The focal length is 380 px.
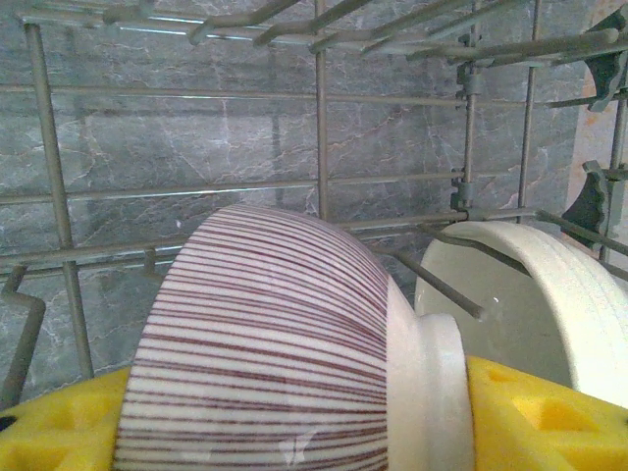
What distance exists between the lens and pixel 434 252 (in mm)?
231

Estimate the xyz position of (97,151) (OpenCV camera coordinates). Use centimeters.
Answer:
(-10.3, -3.8, 17.8)

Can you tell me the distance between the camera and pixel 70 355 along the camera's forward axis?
0.611ft

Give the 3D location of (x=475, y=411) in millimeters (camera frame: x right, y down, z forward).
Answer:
(32, 37, 78)

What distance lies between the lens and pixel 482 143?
0.267m

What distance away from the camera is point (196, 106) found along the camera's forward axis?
0.627ft

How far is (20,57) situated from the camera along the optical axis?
0.529ft

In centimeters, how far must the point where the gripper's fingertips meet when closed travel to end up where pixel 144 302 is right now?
13.6

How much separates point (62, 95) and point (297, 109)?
111 millimetres

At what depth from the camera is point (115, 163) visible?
181 millimetres

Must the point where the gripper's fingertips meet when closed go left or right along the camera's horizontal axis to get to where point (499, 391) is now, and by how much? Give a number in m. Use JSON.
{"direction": "right", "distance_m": 0.034}

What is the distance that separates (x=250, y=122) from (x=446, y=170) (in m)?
0.135

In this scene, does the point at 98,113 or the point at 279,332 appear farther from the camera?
the point at 98,113

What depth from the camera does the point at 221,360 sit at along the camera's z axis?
6.8cm

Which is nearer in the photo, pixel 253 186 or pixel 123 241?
pixel 123 241

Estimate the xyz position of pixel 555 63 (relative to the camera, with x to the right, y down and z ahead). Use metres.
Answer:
(0.163, -0.116, 0.260)

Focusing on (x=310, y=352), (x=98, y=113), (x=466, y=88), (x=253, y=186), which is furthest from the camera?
(x=466, y=88)

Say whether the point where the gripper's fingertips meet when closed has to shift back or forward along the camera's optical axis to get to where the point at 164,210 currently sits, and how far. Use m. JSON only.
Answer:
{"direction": "forward", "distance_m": 0.100}

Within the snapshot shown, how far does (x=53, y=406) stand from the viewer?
0.068 meters

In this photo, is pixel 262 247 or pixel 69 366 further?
pixel 69 366

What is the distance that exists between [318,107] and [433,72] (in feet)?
0.296

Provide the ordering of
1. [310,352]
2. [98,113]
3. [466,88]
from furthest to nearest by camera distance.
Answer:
1. [466,88]
2. [98,113]
3. [310,352]

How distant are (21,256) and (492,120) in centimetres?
28.7

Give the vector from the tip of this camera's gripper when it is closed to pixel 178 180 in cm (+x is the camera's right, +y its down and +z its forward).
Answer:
(-7.1, -6.2, 10.0)

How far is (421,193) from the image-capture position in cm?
25.3

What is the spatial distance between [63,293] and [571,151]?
0.359 m

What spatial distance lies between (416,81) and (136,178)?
0.565 ft
